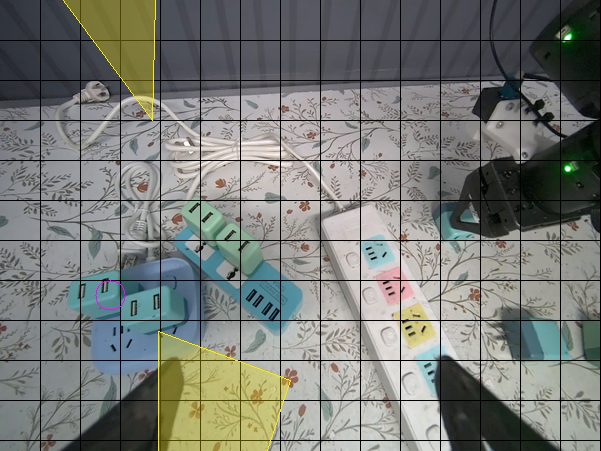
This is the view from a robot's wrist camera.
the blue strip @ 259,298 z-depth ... 27.5 centimeters
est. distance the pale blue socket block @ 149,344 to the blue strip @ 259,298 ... 10.9 centimeters
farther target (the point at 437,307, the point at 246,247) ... The point at 437,307
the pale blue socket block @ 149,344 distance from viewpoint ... 24.8 centimeters
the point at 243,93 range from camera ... 47.7 centimeters
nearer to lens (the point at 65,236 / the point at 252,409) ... The point at 252,409
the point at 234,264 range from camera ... 26.8 centimeters
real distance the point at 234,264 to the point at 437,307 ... 24.4 centimeters
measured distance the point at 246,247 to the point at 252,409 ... 14.9 centimeters
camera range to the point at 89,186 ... 36.5 centimeters
